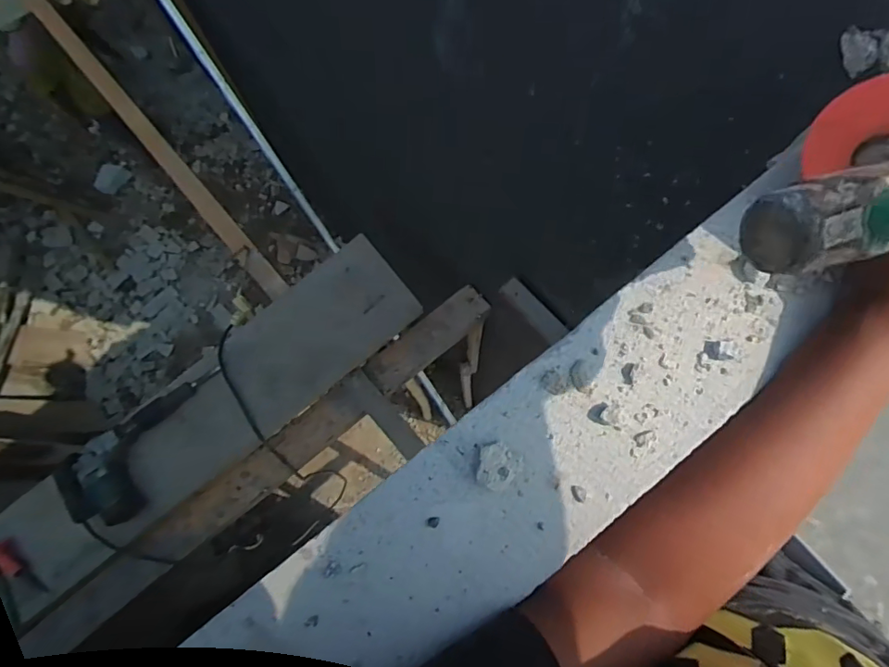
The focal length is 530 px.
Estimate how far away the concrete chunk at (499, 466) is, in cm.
30.6
